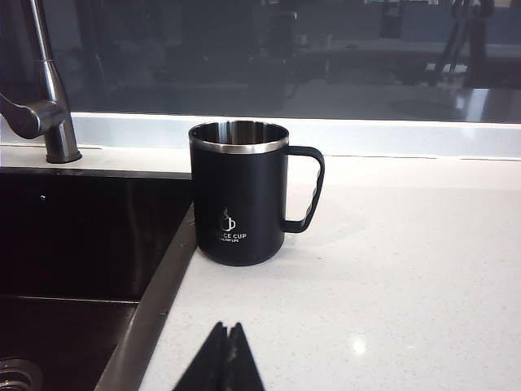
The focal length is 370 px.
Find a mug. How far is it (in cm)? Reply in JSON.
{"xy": [238, 195], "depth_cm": 28.9}
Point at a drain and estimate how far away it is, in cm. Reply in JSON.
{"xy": [13, 375], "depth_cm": 22.7}
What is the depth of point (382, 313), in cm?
27.1
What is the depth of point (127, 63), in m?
0.580
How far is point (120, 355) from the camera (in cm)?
22.9
